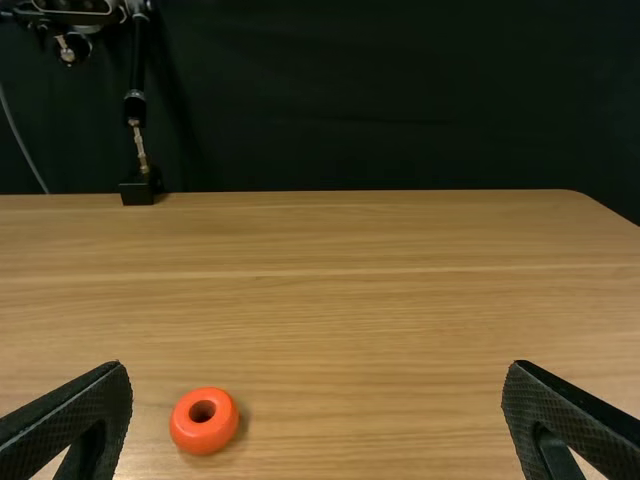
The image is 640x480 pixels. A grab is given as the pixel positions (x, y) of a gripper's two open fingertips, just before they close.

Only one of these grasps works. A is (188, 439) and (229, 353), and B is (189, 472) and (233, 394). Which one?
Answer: B

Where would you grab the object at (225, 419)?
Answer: [[155, 446], [254, 411]]

